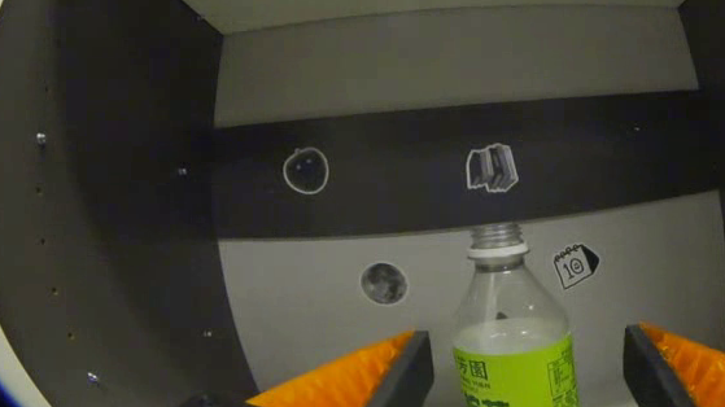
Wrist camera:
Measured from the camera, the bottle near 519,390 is 17.6 centimetres away.
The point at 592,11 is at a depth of 31.7 centimetres.
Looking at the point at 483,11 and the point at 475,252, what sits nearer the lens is the point at 475,252.
